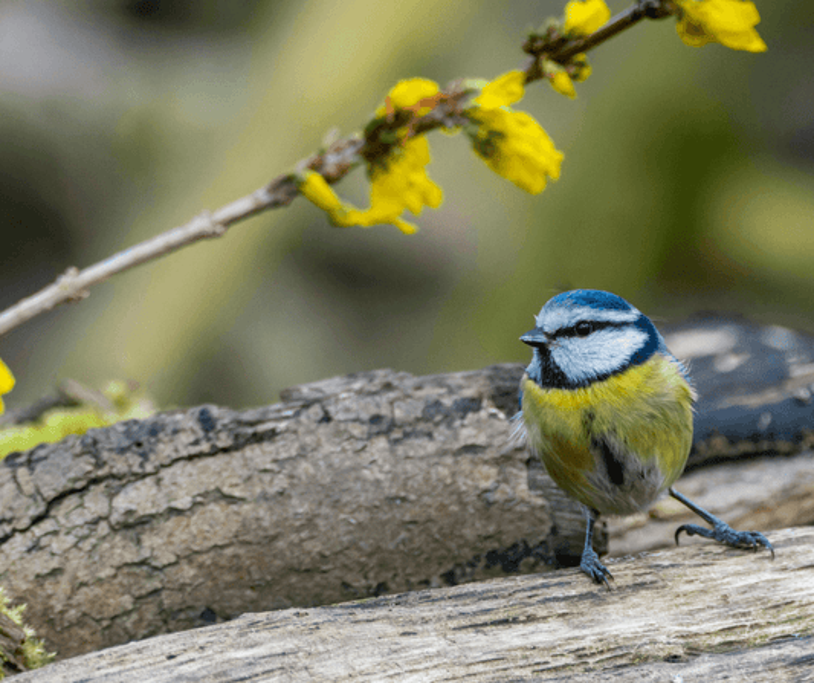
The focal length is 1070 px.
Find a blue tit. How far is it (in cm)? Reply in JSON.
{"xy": [611, 414], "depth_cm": 29.6}
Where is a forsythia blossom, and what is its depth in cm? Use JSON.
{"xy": [390, 173], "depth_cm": 27.8}
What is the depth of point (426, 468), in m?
0.328
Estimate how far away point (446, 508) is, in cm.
32.6
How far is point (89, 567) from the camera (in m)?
0.305
